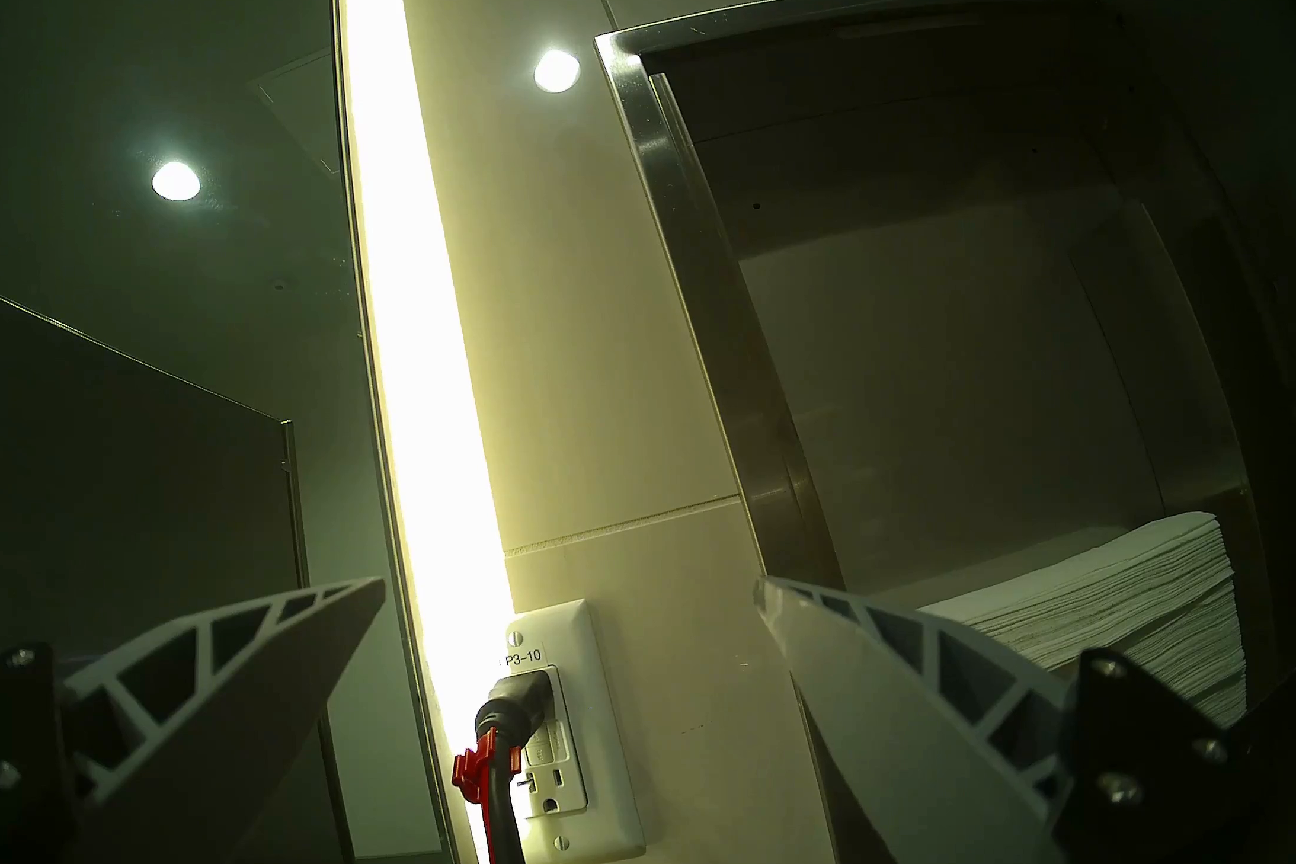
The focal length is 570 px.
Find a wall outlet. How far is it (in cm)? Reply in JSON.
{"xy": [580, 816], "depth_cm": 25.3}
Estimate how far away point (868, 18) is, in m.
0.341
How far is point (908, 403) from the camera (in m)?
0.280
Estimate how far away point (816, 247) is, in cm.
30.4
